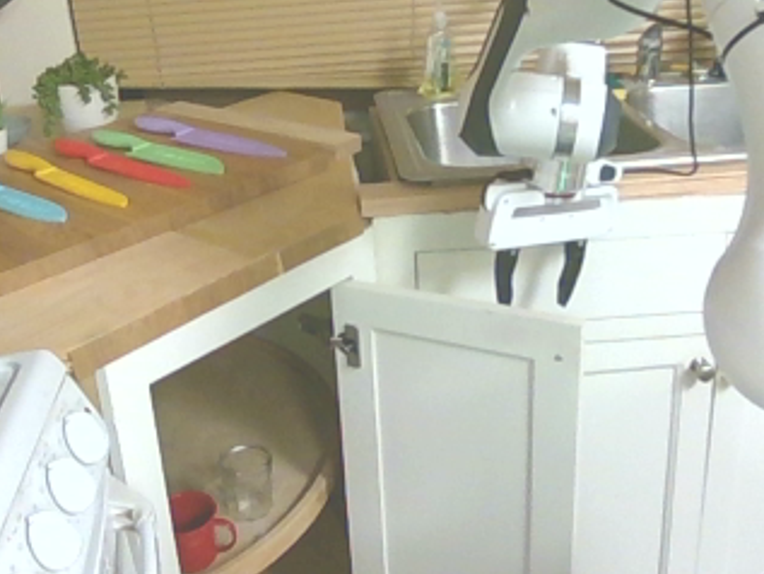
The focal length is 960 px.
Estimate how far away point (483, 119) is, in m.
1.040
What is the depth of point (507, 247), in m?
1.186
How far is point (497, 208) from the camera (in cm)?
115.0
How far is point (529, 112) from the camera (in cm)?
103.8
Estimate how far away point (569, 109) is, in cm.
103.2
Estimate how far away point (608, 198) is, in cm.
121.8
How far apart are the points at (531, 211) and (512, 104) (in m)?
0.186
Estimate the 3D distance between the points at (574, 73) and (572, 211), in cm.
20.6
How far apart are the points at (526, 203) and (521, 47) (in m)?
0.280
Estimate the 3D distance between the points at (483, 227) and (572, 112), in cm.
19.8
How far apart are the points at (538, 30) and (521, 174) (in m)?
0.287
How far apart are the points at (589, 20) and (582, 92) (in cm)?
17.8
